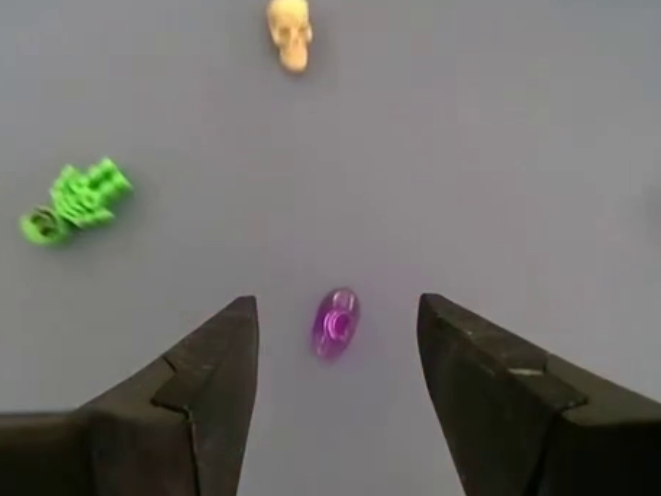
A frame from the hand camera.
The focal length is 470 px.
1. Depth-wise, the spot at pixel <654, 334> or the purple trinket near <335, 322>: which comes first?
The purple trinket near <335, 322>
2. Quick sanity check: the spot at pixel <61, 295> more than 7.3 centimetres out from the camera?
Yes
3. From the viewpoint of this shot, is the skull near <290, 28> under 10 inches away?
Yes
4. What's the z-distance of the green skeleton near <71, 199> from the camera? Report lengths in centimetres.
14.2 centimetres
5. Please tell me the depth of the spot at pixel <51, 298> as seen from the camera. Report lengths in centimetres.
14.7 centimetres
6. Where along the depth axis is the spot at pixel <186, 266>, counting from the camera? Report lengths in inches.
6.2 inches
